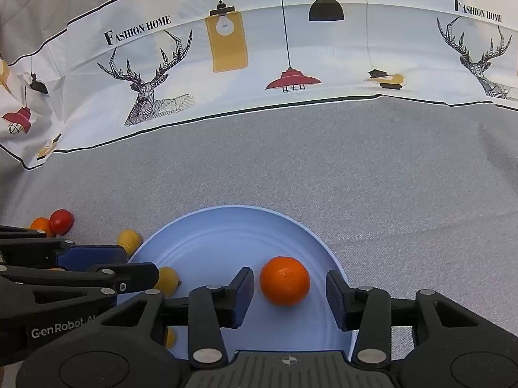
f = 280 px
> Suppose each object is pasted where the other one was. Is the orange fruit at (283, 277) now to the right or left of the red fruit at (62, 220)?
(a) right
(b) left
b
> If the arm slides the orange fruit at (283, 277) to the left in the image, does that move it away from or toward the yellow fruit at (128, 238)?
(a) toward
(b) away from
a
